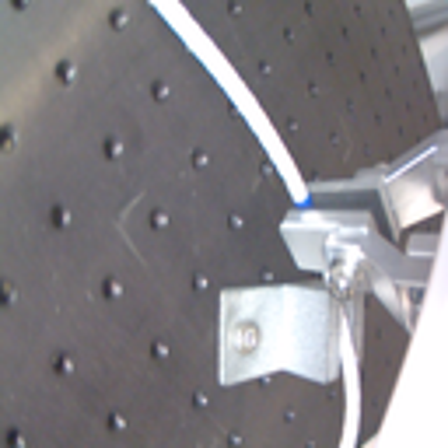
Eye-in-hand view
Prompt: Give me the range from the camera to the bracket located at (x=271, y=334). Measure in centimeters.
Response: 15.7 cm

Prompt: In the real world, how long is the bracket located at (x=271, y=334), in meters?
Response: 0.047 m

